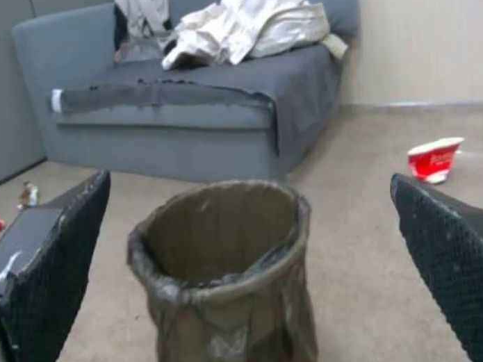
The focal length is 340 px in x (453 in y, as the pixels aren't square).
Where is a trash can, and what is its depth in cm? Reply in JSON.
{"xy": [226, 290], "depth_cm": 37.4}
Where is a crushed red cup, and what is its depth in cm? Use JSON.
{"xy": [434, 160], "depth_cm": 95.1}
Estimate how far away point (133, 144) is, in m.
1.424
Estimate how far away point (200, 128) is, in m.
1.178
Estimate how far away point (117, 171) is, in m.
1.553
